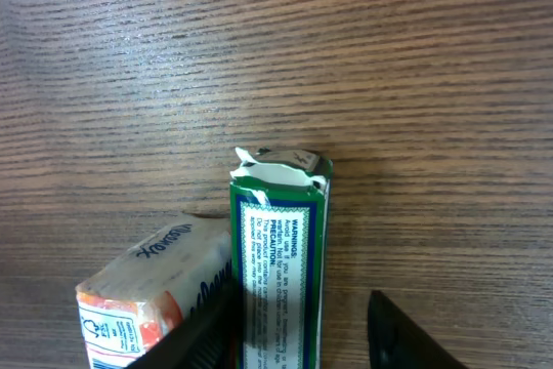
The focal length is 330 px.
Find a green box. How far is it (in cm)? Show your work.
Pixel: (280, 178)
Opposite edges: (232, 258), (323, 260)
Apparent size = √((323 - 232)² + (260 - 258)²) = 91 px
True size ≈ 2.3 cm
Depth = focal length · true size / apparent size = 330 · 2.3 / 91 = 8.3 cm
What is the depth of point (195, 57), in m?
0.109
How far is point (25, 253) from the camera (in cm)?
14.7
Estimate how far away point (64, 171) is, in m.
0.131
